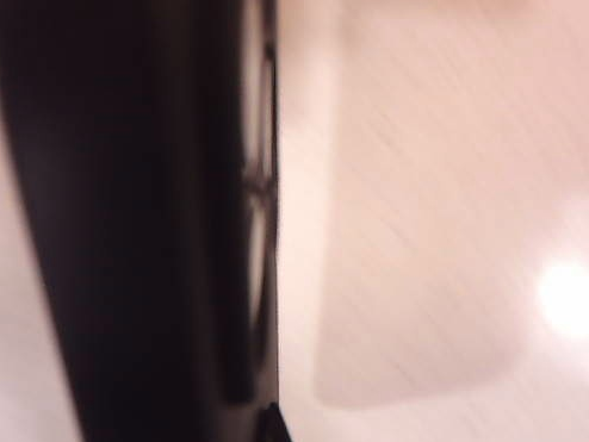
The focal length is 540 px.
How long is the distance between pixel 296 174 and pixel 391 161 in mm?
27

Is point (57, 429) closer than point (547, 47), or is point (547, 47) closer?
point (547, 47)

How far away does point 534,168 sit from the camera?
141 mm

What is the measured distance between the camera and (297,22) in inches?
5.37

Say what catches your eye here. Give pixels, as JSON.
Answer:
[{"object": "phone", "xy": [130, 231]}]

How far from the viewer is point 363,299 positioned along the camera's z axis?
167 millimetres

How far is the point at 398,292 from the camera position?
0.536ft

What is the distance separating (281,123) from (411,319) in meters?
0.072

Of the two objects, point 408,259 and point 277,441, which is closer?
point 277,441

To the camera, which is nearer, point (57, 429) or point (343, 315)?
point (343, 315)

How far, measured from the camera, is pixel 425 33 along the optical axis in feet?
0.435

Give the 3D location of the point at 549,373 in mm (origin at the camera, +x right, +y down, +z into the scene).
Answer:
(76, 46, 164)

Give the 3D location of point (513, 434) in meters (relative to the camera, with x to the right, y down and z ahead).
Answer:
(0.070, 0.068, 0.174)

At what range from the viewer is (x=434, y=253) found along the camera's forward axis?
0.512 feet

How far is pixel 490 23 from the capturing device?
0.424 feet

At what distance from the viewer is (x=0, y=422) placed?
0.217m

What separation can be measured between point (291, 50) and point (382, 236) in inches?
2.28

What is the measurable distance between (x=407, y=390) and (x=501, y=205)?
68 millimetres
